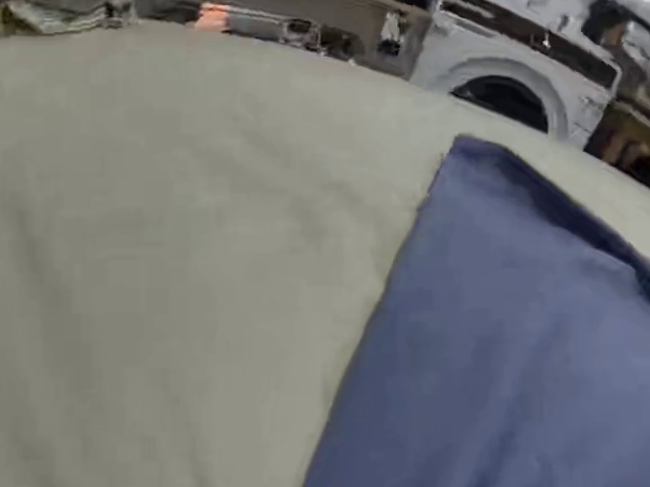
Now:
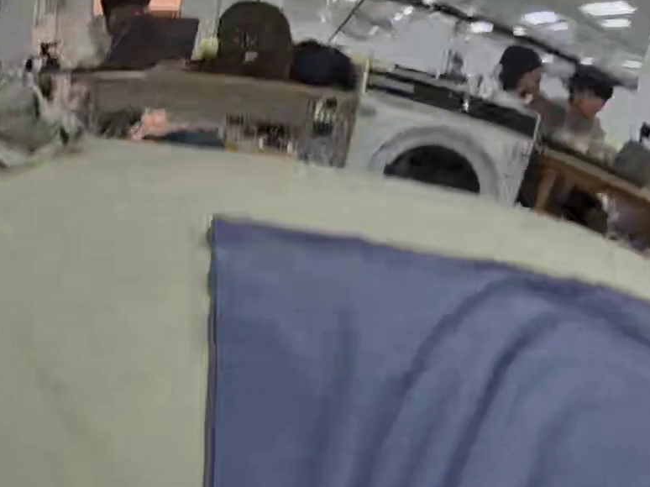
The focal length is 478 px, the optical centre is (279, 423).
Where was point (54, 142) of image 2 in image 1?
[97, 14]
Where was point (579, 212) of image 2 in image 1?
[648, 175]
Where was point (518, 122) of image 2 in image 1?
[597, 70]
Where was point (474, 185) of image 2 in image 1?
[542, 125]
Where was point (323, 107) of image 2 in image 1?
[393, 22]
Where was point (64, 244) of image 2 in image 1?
[82, 95]
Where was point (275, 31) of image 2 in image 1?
out of view
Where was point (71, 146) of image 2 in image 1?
[115, 20]
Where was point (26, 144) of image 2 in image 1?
[66, 13]
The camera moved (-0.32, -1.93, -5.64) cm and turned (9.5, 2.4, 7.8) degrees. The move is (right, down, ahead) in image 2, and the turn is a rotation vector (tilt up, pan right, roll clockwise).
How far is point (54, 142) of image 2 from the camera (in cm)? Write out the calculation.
Same point in image 1: (97, 14)
Lens distortion: too large to triangulate
Depth by eye ≈ 67.7 cm
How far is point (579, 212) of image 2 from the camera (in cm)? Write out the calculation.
Same point in image 1: (648, 175)
Lens distortion: too large to triangulate
Depth by eye ≈ 197.2 cm
